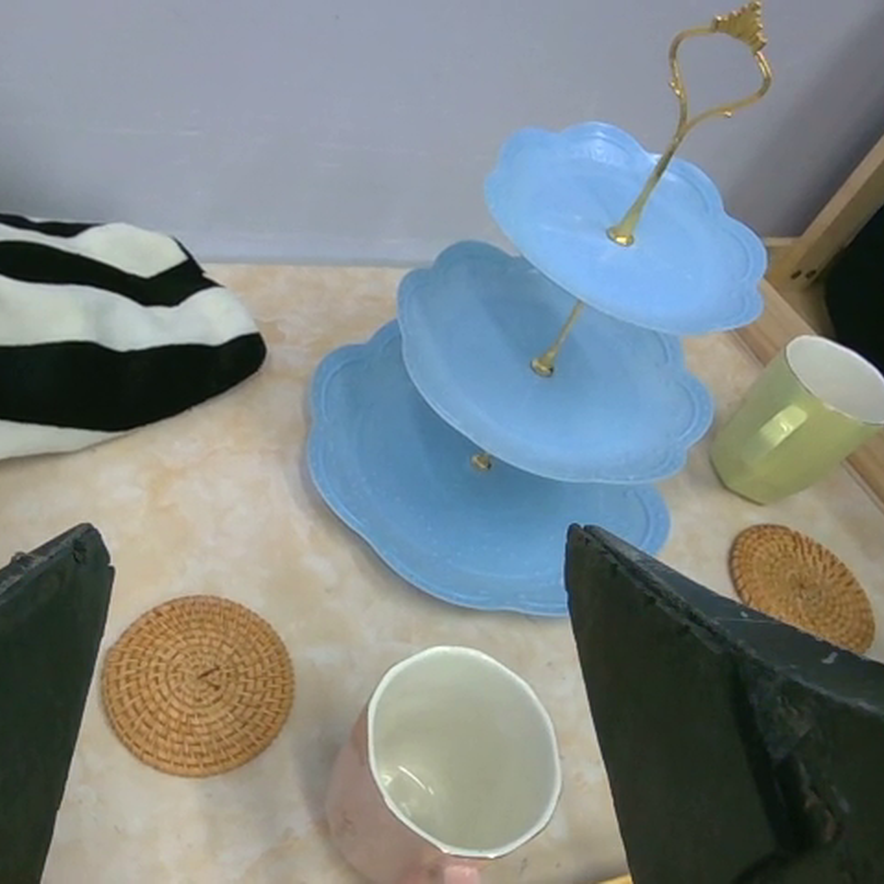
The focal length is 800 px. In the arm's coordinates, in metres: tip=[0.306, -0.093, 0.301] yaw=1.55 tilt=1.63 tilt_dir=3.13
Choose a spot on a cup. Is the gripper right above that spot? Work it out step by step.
Cup: pixel (444, 790)
Going straight down, the gripper lands: below the picture
Offset right in the picture ≈ 0.115 m
Offset up in the picture ≈ 0.057 m
Picture right, in the arm's axes = (cos(yaw), sin(yaw)) = (cos(1.55), sin(1.55)) = (0.021, 1.000)
Picture up, in the arm's axes = (-sin(yaw), cos(yaw)) = (-1.000, 0.021)
Move = offset right × picture right + offset up × picture up = 0.115 × (0.021, 1.000) + 0.057 × (-1.000, 0.021) = (-0.055, 0.116) m
Goal = tip + move = (0.306, -0.093) + (-0.055, 0.116) = (0.251, 0.023) m
Distance to move = √((-0.055)² + 0.116²) = 0.128 m
Lined up (within 0.02 m)? 0.128 ≥ 0.02, so no
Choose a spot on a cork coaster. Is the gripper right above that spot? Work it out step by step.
Cork coaster: pixel (199, 676)
Going straight down, the gripper lands: below the picture
Offset right in the picture ≈ -0.012 m
Offset up in the picture ≈ 0.109 m
Picture right, in the arm's axes = (cos(yaw), sin(yaw)) = (cos(1.55), sin(1.55)) = (0.021, 1.000)
Picture up, in the arm's axes = (-sin(yaw), cos(yaw)) = (-1.000, 0.021)
Move = offset right × picture right + offset up × picture up = -0.012 × (0.021, 1.000) + 0.109 × (-1.000, 0.021) = (-0.109, -0.010) m
Goal = tip + move = (0.306, -0.093) + (-0.109, -0.010) = (0.197, -0.103) m
Distance to move = √((-0.109)² + (-0.010)²) = 0.109 m
Lined up (within 0.02 m)? 0.109 ≥ 0.02, so no
